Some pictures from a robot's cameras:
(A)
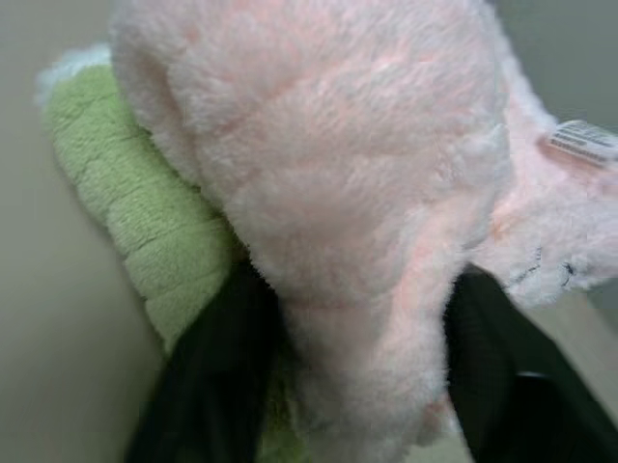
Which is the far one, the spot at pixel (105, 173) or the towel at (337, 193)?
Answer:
That would be the spot at pixel (105, 173).
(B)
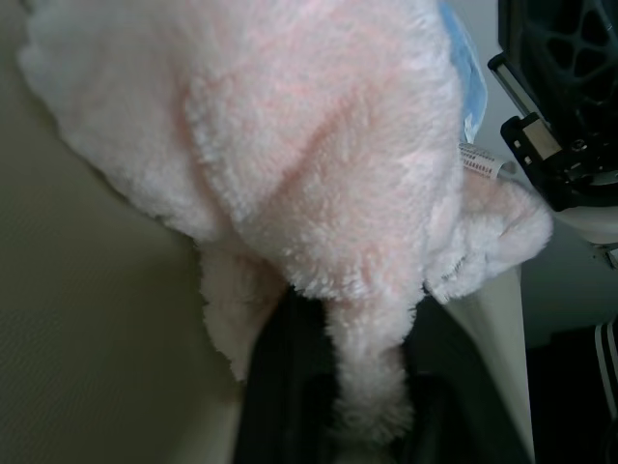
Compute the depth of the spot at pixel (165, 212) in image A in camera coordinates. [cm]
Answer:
9.6 cm, roughly.
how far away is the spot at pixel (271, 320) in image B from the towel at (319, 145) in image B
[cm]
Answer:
I get 3.0 cm.
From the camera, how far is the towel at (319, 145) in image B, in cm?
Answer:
It's roughly 6.3 cm from the lens.
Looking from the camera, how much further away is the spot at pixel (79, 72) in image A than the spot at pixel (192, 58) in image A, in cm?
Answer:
4.2 cm, approximately.
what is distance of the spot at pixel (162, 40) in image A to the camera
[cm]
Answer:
About 6.4 cm.
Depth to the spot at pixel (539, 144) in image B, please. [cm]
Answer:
Approximately 13.0 cm.
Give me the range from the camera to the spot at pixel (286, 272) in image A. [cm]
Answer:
Close to 6.6 cm.
